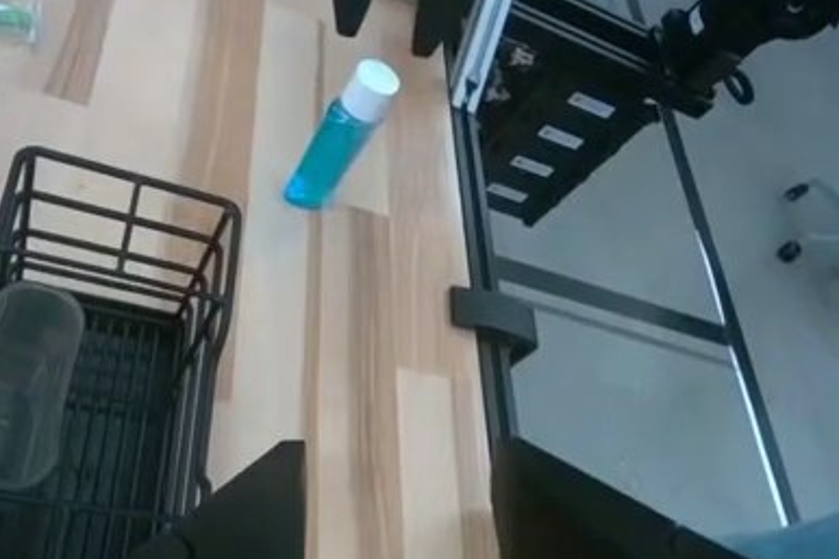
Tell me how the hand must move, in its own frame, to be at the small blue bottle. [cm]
left by 1.3 centimeters, then up by 3.4 centimeters, then forward by 27.0 centimeters
